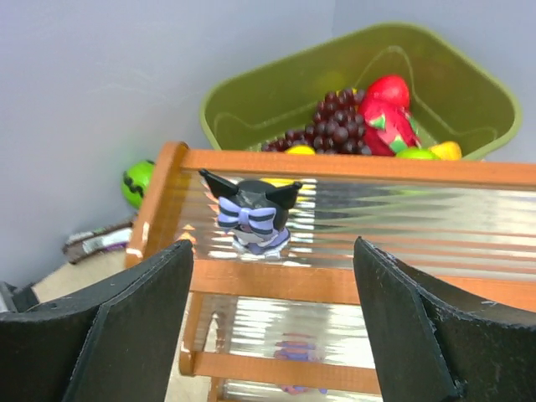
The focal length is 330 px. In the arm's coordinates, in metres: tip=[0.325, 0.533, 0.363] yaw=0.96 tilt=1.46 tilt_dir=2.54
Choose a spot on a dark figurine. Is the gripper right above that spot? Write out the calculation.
Dark figurine: at (251, 213)
Where the gripper would land: (277, 283)
Error right in the image ≈ -0.010 m
Error up in the image ≈ 0.018 m
Image right, in the arm's axes = (cos(yaw), sin(yaw)) = (cos(0.96), sin(0.96)) = (0.574, 0.819)
Image up, in the arm's axes = (-sin(yaw), cos(yaw)) = (-0.819, 0.574)
Move = error right · image right + error up · image up = -0.010 · (0.574, 0.819) + 0.018 · (-0.819, 0.574) = (-0.020, 0.002) m
Target = tip + move = (0.325, 0.533) + (-0.020, 0.002) = (0.305, 0.535) m
Length of the move = √((-0.020)² + 0.002²) = 0.02010 m
Lined up (within 0.02 m)? 0.02010 ≥ 0.02, so no
